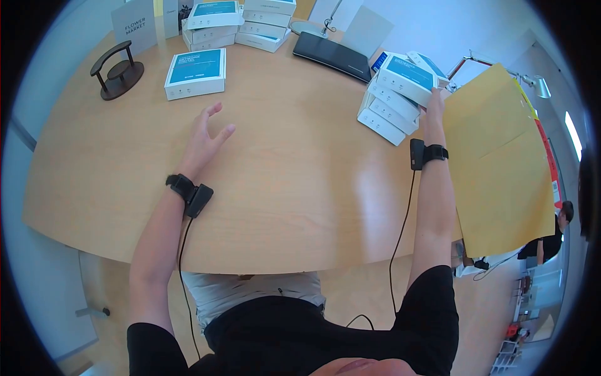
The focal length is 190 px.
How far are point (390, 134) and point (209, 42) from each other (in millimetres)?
713

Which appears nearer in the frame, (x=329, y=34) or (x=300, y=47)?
(x=300, y=47)

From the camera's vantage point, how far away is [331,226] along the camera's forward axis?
45.2cm

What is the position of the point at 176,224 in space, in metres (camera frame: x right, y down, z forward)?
(-0.237, 0.063, 0.320)

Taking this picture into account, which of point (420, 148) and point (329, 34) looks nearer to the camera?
point (420, 148)

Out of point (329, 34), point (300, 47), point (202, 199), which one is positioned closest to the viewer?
point (202, 199)

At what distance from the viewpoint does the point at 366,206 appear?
55.4cm

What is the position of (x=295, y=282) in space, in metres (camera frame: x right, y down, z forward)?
(-0.010, 0.302, 0.595)

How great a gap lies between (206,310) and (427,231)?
0.635 metres

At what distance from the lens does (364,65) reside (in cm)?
68.8

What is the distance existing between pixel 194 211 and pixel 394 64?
0.649 m

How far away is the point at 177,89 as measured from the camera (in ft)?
1.295

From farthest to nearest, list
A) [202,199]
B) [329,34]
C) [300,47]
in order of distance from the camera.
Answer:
1. [329,34]
2. [300,47]
3. [202,199]

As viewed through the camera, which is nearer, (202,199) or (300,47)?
(202,199)

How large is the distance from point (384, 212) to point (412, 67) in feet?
1.586

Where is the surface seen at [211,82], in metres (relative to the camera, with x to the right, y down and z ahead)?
(-0.233, -0.293, 0.424)

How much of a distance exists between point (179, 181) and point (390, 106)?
58.7cm

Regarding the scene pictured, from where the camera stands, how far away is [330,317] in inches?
39.27

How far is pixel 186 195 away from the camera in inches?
13.29

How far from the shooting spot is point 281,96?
0.542m

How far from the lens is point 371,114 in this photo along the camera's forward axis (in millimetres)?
558

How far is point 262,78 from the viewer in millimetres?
548

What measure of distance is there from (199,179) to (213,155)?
6.3 cm
